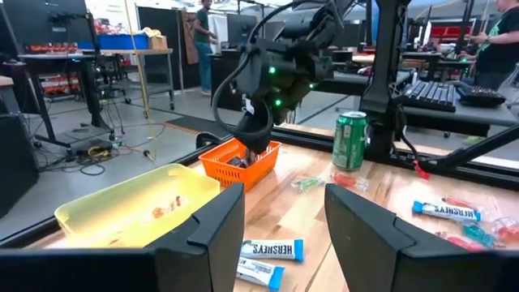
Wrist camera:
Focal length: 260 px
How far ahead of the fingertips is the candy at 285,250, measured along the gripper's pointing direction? About 177 millimetres.
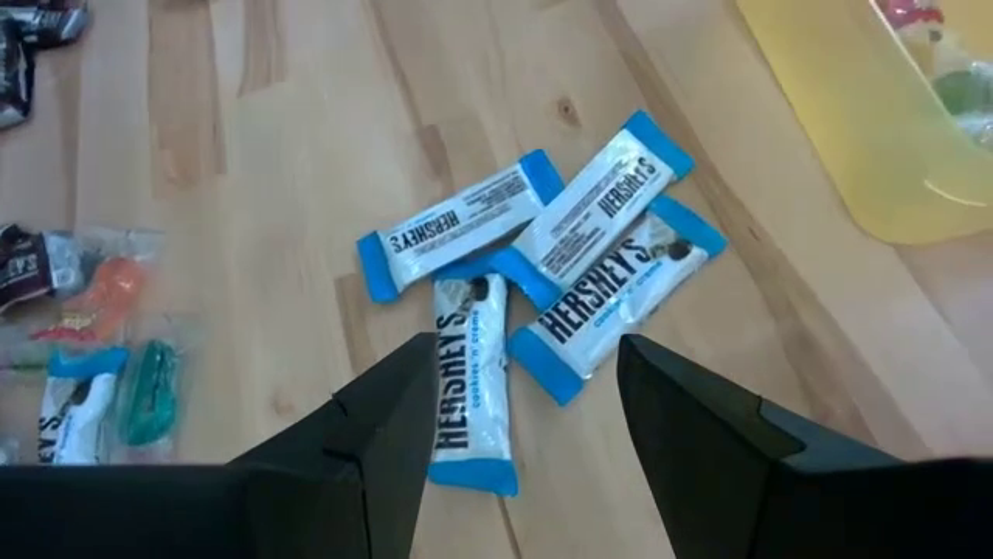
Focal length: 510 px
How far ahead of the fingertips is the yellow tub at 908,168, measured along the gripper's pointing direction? About 67 millimetres.
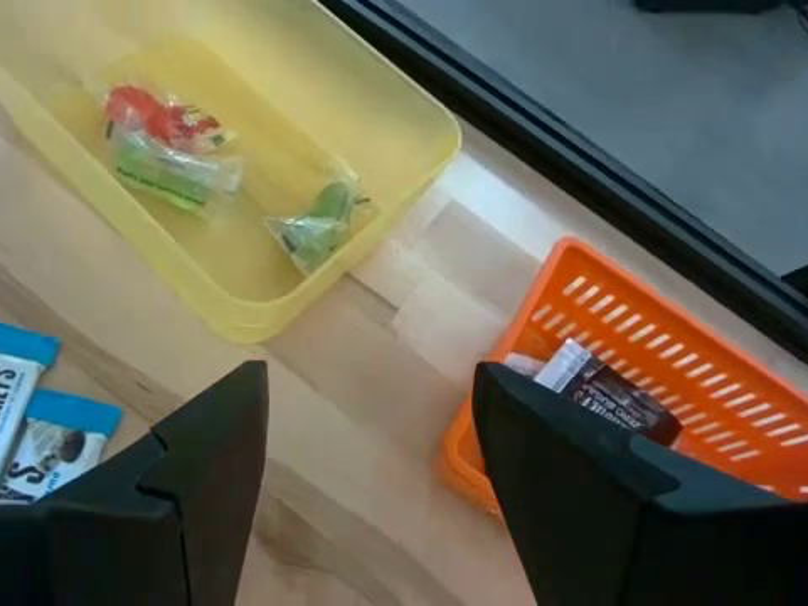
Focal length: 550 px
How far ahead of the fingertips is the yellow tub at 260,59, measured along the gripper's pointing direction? About 218 millimetres.
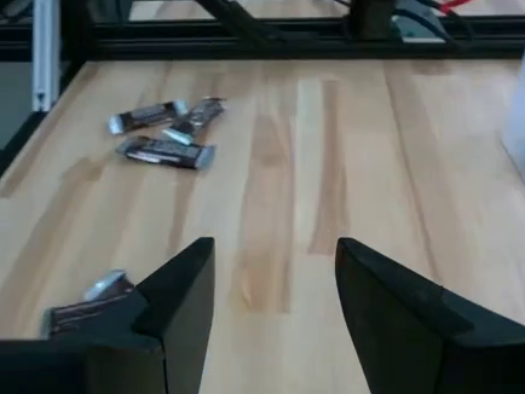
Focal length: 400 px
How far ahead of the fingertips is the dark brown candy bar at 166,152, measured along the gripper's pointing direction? About 259 millimetres.
